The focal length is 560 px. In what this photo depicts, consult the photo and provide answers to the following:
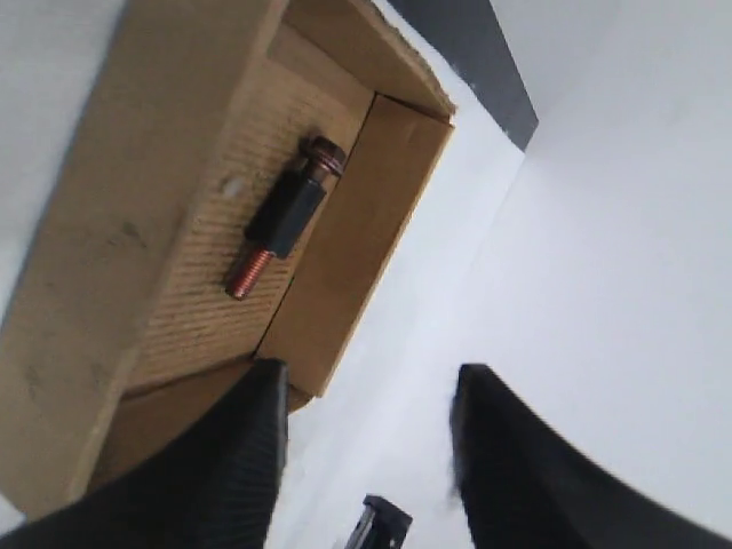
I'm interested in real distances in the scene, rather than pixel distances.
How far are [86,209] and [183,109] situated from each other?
0.116ft

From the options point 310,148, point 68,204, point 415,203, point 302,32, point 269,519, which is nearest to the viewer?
point 269,519

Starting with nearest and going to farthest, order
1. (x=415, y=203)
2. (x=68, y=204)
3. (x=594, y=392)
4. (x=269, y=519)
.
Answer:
(x=269, y=519) < (x=68, y=204) < (x=415, y=203) < (x=594, y=392)

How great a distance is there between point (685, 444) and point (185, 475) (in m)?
0.671

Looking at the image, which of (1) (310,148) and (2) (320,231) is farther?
(2) (320,231)

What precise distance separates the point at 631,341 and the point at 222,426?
64.3cm

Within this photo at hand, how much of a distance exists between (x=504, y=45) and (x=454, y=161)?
91 millimetres

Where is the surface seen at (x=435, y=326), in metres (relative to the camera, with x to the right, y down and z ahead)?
(0.085, 0.096, 0.706)

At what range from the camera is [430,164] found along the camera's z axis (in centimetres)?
26.0

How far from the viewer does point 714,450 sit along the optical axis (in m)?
0.595

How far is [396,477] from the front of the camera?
30.27 inches

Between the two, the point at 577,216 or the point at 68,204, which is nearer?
the point at 68,204

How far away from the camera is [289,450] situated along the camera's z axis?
0.415 m

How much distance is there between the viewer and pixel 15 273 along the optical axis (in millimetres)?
144

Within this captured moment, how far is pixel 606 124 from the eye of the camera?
2.184 ft

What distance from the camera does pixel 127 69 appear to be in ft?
0.434

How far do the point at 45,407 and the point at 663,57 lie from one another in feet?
2.274

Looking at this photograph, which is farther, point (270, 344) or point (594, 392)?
point (594, 392)

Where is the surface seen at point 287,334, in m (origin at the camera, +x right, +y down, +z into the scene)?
(-0.039, 0.042, 0.278)

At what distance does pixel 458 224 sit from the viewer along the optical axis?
563 millimetres

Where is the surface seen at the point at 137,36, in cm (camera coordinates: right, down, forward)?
(-5.3, -4.9, 13.1)

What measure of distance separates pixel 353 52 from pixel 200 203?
100 mm

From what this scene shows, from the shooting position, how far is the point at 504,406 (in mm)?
95
